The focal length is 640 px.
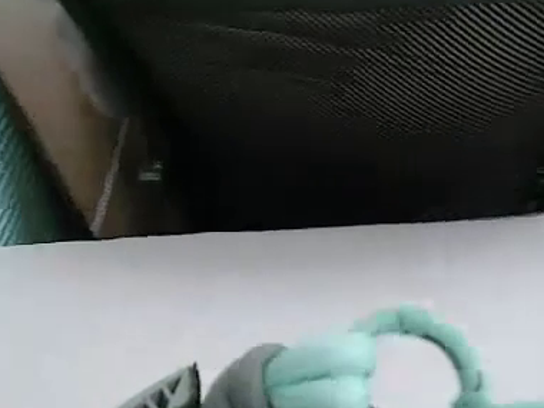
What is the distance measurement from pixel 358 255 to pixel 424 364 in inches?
3.69

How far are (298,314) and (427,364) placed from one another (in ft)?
0.269

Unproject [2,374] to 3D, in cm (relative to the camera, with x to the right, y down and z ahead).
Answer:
(-16.3, 10.3, 37.8)

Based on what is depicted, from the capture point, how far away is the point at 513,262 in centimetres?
41.9

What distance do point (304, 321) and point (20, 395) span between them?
0.174m

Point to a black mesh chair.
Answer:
(352,82)

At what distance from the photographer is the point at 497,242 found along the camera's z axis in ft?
1.422

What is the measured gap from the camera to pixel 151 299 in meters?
0.416

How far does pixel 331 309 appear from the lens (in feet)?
1.308

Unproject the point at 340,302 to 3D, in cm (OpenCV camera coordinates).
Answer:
(4.3, 6.2, 40.2)

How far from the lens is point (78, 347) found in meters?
0.390

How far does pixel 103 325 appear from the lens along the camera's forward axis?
15.80 inches

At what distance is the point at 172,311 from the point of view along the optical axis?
0.407m

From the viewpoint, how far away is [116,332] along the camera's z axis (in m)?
0.396

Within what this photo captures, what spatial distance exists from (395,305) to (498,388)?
7.7 centimetres
